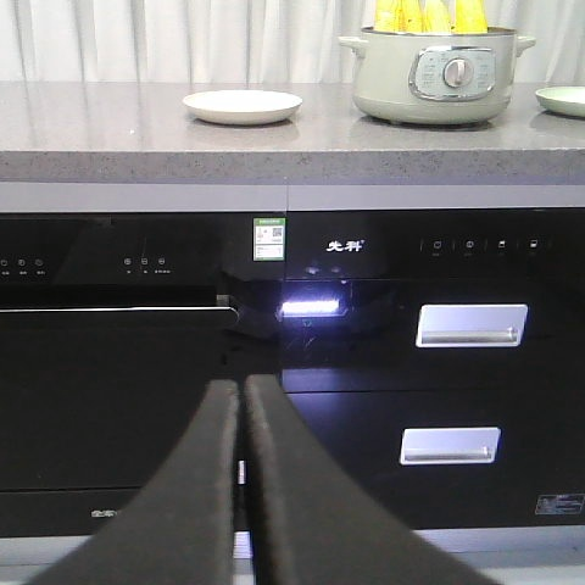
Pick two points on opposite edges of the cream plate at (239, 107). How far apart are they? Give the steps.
Actual span ≈ 17.1 cm
Edges: (188, 107), (297, 107)
Span in the image = 297 - 188 = 109 px
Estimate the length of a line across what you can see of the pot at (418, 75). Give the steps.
Actual span ≈ 22.9 cm
Edges: (354, 75), (513, 76)
Span in the image = √((513 - 354)² + (76 - 75)²) = 159 px
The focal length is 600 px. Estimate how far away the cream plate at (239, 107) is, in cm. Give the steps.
Depth = focal length × actual span / span in the image = 600 × 17.1 / 109 = 94.1 cm
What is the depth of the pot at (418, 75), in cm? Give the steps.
Depth = focal length × actual span / span in the image = 600 × 22.9 / 159 = 86.4 cm
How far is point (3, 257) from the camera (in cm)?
85.7
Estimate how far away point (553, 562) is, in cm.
116.4
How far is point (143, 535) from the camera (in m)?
0.067
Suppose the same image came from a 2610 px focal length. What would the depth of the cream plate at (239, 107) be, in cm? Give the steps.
Depth = focal length × actual span / span in the image = 2610 × 17.1 / 109 = 409.5 cm
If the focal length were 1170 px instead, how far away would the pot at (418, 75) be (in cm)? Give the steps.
Depth = focal length × actual span / span in the image = 1170 × 22.9 / 159 = 168.5 cm
